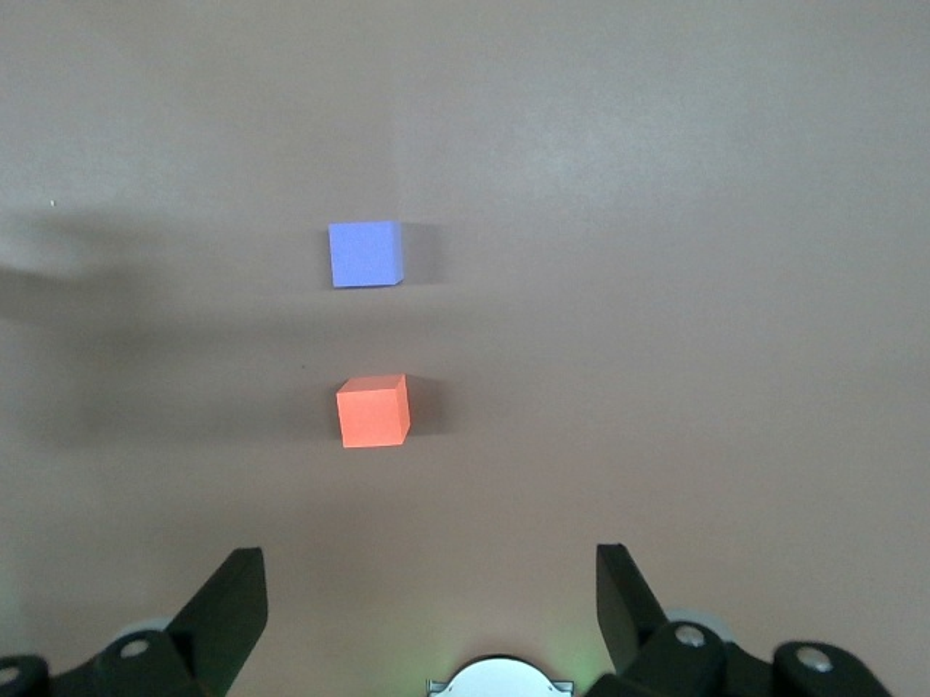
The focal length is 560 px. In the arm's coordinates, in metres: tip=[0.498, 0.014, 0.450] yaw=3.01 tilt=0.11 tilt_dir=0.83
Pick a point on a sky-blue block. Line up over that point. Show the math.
Sky-blue block: at (366, 250)
Spot straight below the gripper: (481, 318)
Gap right in the picture ≈ -0.106 m
Gap up in the picture ≈ 0.076 m
Picture right, in the arm's axes = (cos(yaw), sin(yaw)) = (cos(3.01), sin(3.01)) = (-0.991, 0.131)
Picture up, in the arm's axes = (-sin(yaw), cos(yaw)) = (-0.131, -0.991)
Move = gap right × picture right + gap up × picture up = -0.106 × (-0.991, 0.131) + 0.076 × (-0.131, -0.991) = (0.095, -0.089) m
Target = tip + move = (0.498, 0.014) + (0.095, -0.089) = (0.593, -0.075) m
Distance to move = √(0.095² + (-0.089)²) = 0.130 m
Lined up to begin with (within 0.02 m)? 0.130 ≥ 0.02, so no
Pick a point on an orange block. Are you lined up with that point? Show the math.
Orange block: at (372, 405)
Spot straight below the gripper: (481, 318)
Gap right in the picture ≈ -0.109 m
Gap up in the picture ≈ -0.079 m
Picture right, in the arm's axes = (cos(yaw), sin(yaw)) = (cos(3.01), sin(3.01)) = (-0.991, 0.131)
Picture up, in the arm's axes = (-sin(yaw), cos(yaw)) = (-0.131, -0.991)
Move = gap right × picture right + gap up × picture up = -0.109 × (-0.991, 0.131) + (-0.079) × (-0.131, -0.991) = (0.118, 0.064) m
Target = tip + move = (0.498, 0.014) + (0.118, 0.064) = (0.616, 0.078) m
Distance to move = √(0.118² + 0.064²) = 0.134 m
Lined up (within 0.02 m)? 0.134 ≥ 0.02, so no
